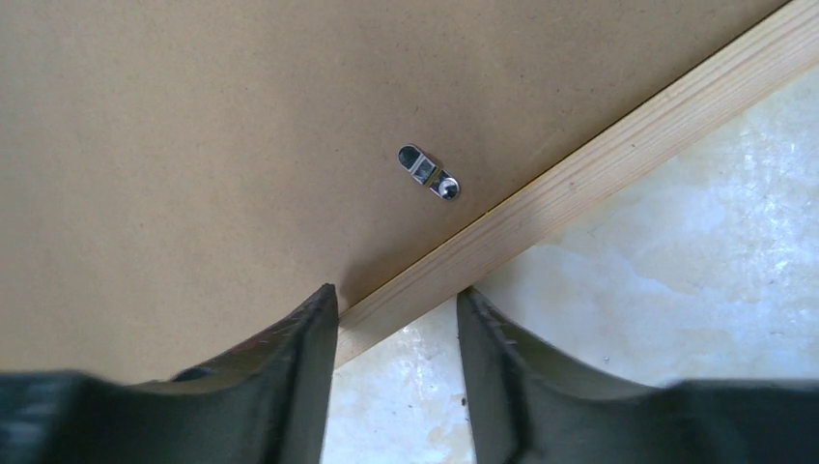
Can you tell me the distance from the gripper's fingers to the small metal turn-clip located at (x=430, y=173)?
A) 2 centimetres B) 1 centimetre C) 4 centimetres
C
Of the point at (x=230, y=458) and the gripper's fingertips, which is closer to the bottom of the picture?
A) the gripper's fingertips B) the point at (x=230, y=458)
B
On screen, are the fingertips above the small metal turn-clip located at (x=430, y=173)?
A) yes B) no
B
